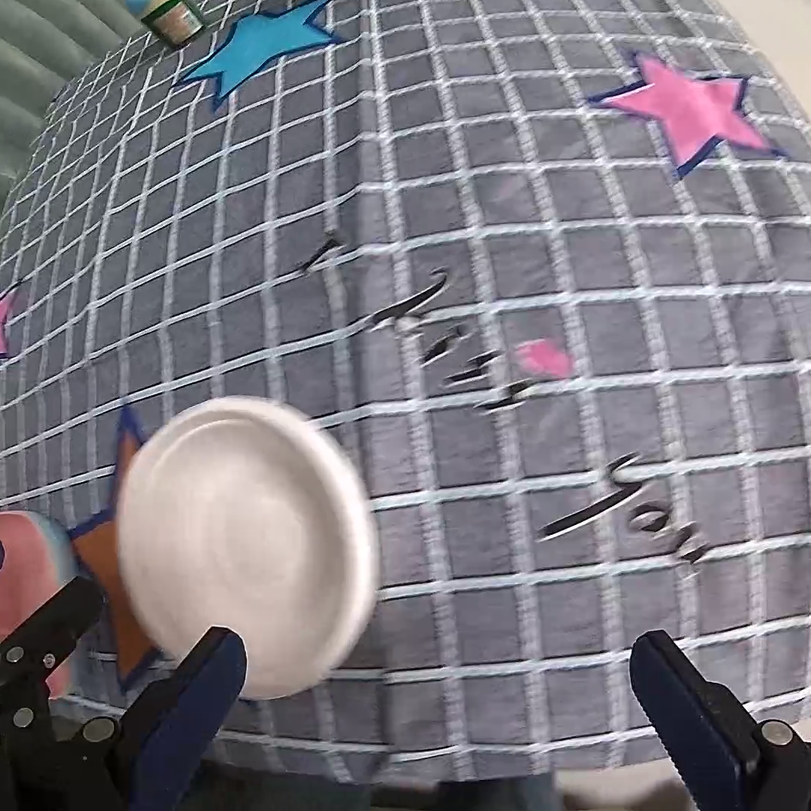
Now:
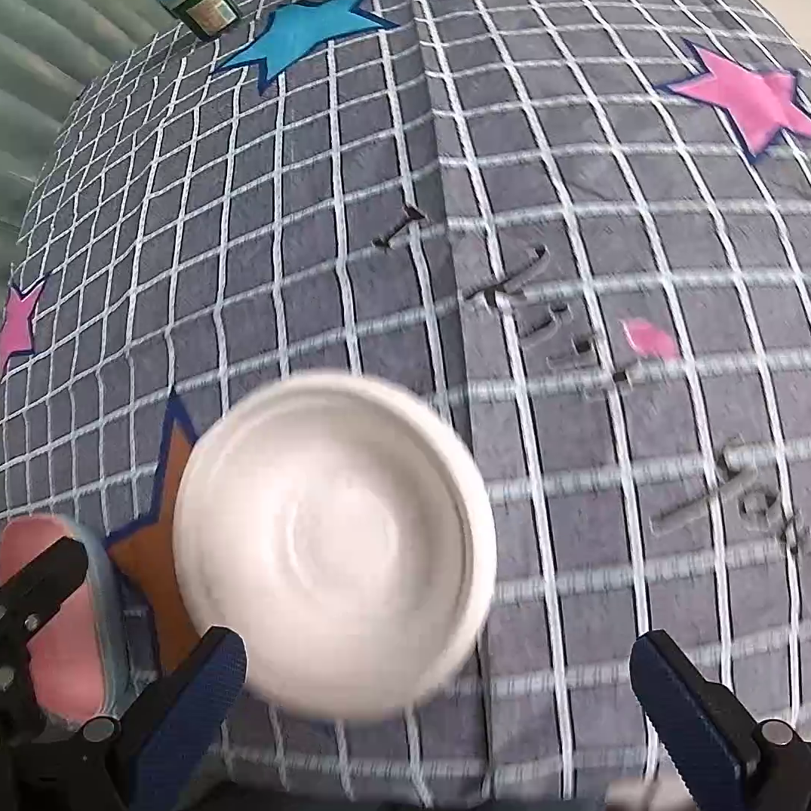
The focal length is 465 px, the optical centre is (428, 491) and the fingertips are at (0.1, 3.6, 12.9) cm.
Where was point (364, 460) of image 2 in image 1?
[276, 473]
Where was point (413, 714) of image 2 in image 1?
[325, 699]
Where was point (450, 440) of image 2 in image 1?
[338, 462]
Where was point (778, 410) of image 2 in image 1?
[682, 428]
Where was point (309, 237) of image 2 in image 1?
[244, 259]
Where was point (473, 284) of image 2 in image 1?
[379, 307]
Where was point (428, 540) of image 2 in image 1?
[325, 546]
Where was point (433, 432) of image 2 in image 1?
[323, 455]
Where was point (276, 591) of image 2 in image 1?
[206, 585]
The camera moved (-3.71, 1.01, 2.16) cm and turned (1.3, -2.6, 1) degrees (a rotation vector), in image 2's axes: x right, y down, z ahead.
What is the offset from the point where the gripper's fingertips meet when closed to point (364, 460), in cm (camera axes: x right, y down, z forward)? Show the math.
In image 1: (276, 473)
Lens distortion: small
Without the rotation = (276, 473) rotated by (-1.3, 2.6, -1) degrees = (299, 486)
Parallax in x = 299 − 364 = -65 px
Pixels from centre = 299 − 428 = -129 px
Depth = (focal length × move right − pixels from centre × move ahead) ÷ parallax = (465 × (-3.71) − (-129) × 2.16) ÷ (-65) = (-1725.15 − (-278.64)) ÷ (-65) = -1446.51 ÷ (-65) = 22.3 cm
Right of the camera = (x − centre x) × depth ÷ focal length = (364 − 428) × 22.3 ÷ 465 = -3.1 cm
Down from the camera = (y − centre y) × depth ÷ focal length = (460 − 491) × 22.3 ÷ 465 = -1.5 cm
From the fingertips = (right, down, depth) − fingertips = (-3.1, -1.5, 22.3) − (0.1, 3.6, 12.9) = (-3.2, -5.1, 9.4) cm
Between the fingers? no
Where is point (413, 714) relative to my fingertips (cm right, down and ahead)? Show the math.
In image 1: (325, 699)
Lens distortion: too large to triangulate
Estimated depth ≈ 21.7 cm
Right of the camera ≈ -0.8 cm
Down from the camera ≈ 11.4 cm
From the fingertips = (right, down, depth) − fingertips = (-0.8, 11.4, 21.7) − (0.1, 3.6, 12.9) = (-0.9, 7.8, 8.8) cm
Between the fingers? no
